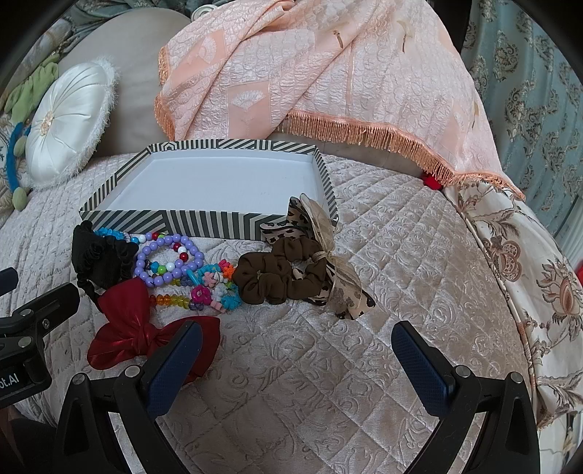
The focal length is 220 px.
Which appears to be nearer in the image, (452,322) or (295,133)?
(452,322)

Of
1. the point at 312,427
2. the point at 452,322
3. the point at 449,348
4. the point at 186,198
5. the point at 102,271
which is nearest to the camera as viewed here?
the point at 312,427

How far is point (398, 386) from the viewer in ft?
0.463

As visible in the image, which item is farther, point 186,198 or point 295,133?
point 295,133

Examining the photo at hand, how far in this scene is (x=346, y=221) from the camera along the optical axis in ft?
0.926

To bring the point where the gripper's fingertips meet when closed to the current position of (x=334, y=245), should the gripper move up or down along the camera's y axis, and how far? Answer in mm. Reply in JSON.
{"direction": "up", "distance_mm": 48}

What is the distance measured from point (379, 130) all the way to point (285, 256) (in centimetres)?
37.8

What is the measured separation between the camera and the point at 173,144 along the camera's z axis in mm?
348

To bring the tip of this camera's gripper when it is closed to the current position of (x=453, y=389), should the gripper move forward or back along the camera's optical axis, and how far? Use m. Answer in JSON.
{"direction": "back", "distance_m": 0.076}

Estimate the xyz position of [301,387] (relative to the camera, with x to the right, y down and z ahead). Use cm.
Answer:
(0.6, 8.8, 13.7)

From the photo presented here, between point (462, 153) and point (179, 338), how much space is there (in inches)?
26.46

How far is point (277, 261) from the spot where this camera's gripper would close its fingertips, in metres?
0.058

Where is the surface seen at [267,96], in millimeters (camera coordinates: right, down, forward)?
(-50, -320, 356)

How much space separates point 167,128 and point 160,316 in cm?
47.6

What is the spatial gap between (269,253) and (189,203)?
166 millimetres

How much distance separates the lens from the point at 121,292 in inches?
5.50

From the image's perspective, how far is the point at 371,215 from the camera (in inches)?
11.81

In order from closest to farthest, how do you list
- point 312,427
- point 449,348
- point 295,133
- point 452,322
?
point 312,427, point 449,348, point 452,322, point 295,133

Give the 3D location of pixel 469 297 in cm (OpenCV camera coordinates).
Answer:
(22.2, 4.8, 21.5)

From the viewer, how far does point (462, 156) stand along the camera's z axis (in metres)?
0.420

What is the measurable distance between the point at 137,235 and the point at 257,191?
0.171 m

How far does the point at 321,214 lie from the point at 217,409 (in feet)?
0.580

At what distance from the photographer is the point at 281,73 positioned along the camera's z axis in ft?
1.082

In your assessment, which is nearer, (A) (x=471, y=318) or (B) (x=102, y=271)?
(B) (x=102, y=271)

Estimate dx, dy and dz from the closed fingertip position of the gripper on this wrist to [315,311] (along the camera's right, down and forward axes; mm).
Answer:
(17, 8, 55)

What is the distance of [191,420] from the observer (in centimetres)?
10.7

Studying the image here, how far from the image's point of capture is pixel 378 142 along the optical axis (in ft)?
1.320
